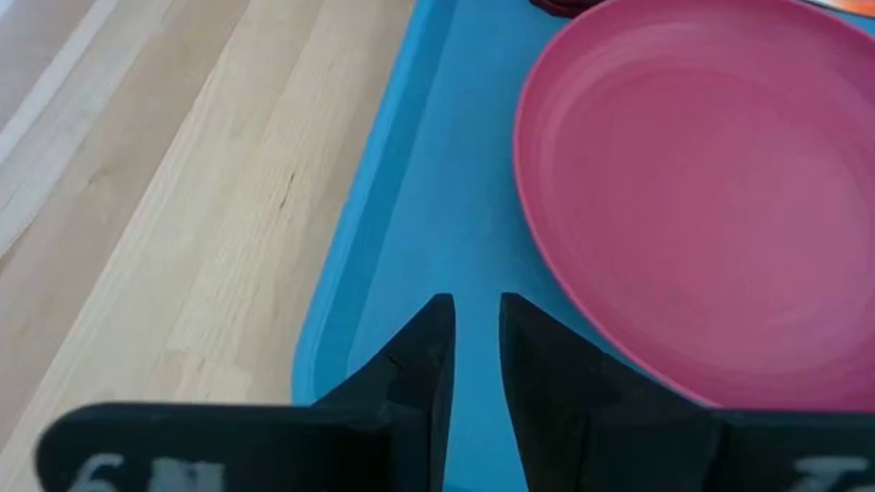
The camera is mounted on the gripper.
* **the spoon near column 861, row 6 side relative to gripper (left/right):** Right
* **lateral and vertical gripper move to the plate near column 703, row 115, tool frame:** Right by 16.0 cm and up by 2.7 cm
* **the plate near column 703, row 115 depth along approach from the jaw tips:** 20.3 cm
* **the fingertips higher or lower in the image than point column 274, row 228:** Lower
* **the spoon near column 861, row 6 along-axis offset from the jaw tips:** 28.2 cm
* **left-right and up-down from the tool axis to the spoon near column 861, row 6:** Right by 30.5 cm and up by 9.7 cm
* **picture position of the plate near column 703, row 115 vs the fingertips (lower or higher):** Higher
